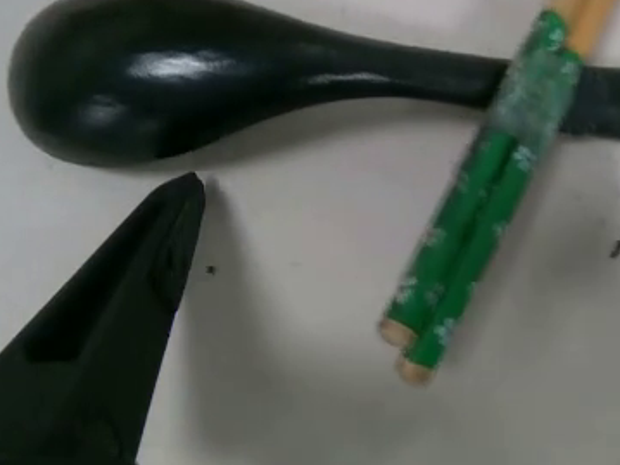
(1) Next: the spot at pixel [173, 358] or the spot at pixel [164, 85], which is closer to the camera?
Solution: spot at pixel [164, 85]
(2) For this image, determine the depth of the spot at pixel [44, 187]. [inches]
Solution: 5.2
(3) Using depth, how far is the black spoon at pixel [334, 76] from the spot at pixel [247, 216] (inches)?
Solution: 1.5
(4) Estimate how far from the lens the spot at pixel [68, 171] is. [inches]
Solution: 5.2
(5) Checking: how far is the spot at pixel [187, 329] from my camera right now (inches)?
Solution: 5.1
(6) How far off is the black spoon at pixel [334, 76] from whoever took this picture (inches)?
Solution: 4.2
